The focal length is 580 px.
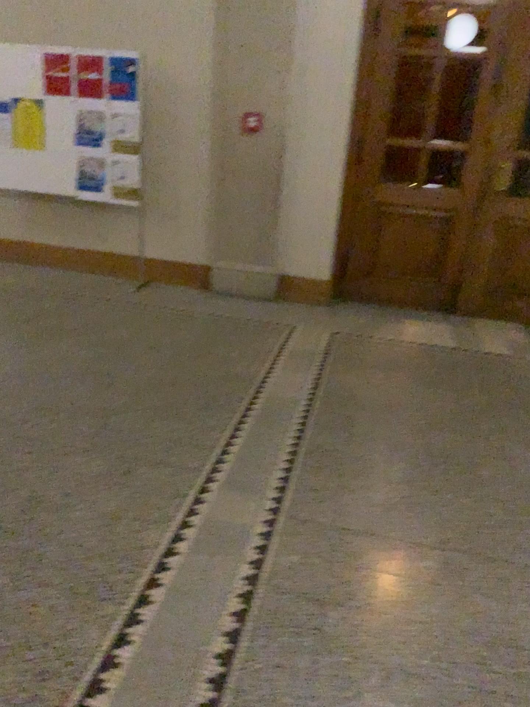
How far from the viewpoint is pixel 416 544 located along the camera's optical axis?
2221mm

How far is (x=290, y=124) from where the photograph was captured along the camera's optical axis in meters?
4.91

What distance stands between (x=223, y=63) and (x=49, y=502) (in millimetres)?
3866

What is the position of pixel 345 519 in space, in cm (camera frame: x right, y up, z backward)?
(32, -69, -234)

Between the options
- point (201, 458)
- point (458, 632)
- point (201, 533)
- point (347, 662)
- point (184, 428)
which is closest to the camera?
point (347, 662)

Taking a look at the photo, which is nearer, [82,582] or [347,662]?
[347,662]

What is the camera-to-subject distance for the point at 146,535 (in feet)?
7.02

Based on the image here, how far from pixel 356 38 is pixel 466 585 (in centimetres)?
415

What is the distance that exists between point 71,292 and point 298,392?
7.98ft

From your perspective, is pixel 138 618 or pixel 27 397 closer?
pixel 138 618

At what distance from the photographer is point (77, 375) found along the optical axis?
341 cm

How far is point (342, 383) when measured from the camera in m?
3.64

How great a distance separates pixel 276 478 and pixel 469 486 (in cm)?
88

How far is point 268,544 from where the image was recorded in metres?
2.16

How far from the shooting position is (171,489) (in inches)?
96.2

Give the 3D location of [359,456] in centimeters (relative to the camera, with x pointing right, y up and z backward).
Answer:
(46, -53, -283)

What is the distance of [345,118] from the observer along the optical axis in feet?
15.9

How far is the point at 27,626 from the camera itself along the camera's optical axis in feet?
5.61

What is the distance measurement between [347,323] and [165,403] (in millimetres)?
2157

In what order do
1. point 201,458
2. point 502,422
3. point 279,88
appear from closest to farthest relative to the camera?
point 201,458 → point 502,422 → point 279,88

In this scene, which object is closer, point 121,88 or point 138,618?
point 138,618

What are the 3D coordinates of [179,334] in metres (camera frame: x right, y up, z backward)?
(-0.61, 0.08, -4.25)

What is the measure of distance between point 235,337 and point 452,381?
1557mm
